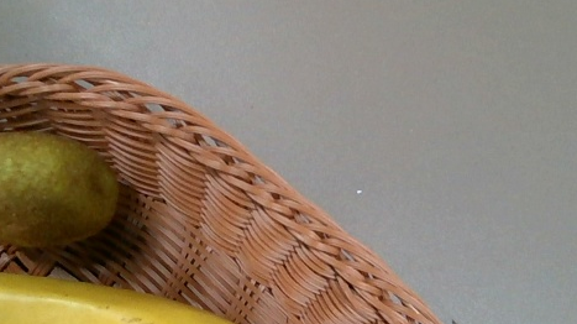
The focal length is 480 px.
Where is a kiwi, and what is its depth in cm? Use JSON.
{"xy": [31, 189], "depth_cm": 19.2}
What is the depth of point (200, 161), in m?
0.199
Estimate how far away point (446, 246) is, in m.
0.253
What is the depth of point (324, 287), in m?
0.208
